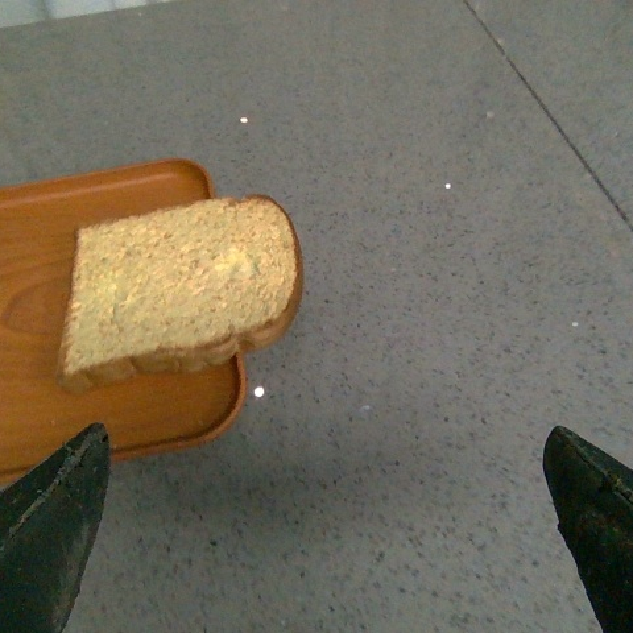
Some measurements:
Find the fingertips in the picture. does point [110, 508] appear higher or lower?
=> In the picture, point [110, 508] appears lower than the fingertips.
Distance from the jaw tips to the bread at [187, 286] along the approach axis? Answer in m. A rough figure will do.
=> Approximately 0.20 meters.
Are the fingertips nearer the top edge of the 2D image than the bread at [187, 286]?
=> No.
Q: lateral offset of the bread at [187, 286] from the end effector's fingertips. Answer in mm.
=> It's 64 millimeters to the left.
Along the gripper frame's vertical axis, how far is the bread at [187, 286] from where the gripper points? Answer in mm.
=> Move 65 millimeters down.
